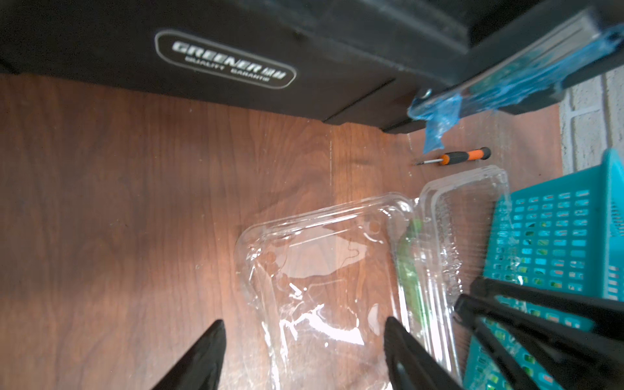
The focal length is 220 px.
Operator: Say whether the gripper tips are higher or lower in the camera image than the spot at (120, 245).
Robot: lower
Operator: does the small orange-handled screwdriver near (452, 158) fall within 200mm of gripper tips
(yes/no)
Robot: no
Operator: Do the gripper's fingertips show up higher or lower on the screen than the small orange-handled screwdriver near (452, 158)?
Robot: lower
